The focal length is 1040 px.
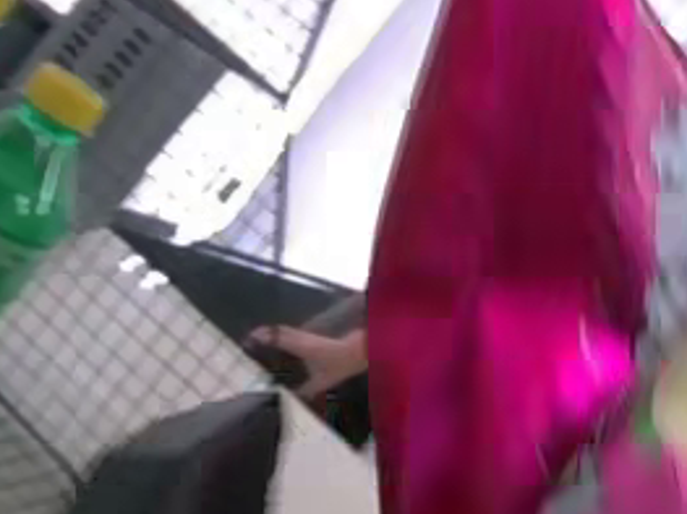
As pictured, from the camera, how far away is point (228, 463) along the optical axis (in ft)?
0.29

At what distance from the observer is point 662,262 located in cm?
9.1

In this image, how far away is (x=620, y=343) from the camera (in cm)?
8.9

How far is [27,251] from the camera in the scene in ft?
1.41
